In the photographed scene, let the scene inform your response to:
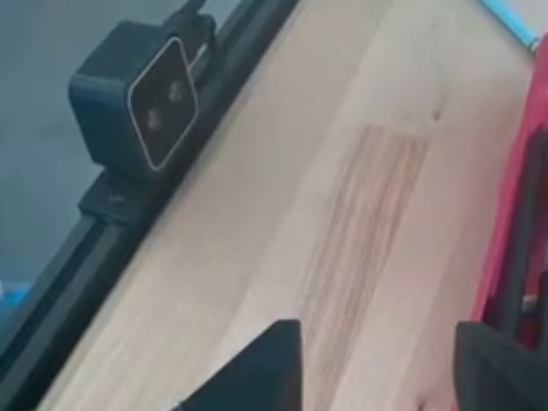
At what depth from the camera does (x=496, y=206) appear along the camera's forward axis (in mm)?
282

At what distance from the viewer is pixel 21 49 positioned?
169.3 cm

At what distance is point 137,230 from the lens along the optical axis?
278 millimetres

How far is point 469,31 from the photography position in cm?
36.1

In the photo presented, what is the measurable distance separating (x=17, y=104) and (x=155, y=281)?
1427mm

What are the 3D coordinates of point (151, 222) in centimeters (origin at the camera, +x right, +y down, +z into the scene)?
(-5.1, 0.8, 28.4)

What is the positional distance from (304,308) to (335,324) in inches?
0.54

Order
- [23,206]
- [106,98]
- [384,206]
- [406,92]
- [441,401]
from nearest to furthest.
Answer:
[441,401], [106,98], [384,206], [406,92], [23,206]

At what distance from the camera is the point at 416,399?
0.748ft

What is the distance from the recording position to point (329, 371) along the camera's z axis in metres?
0.237

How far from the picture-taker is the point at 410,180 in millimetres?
294

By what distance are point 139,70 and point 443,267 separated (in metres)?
0.141

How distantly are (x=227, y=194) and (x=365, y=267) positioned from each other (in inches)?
2.79

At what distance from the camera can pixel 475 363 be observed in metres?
0.094

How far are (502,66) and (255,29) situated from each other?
130 mm

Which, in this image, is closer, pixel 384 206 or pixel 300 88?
pixel 384 206

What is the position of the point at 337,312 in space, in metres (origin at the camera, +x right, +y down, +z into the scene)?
(0.025, 0.042, 0.253)

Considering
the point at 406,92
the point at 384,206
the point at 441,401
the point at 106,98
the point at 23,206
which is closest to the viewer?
the point at 441,401

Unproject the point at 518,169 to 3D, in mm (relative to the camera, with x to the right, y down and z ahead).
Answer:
(106, -15, 281)

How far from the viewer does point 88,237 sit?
0.276m

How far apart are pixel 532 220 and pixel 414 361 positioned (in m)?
0.073

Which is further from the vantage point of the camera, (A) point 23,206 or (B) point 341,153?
(A) point 23,206

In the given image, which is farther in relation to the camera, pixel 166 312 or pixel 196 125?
pixel 196 125
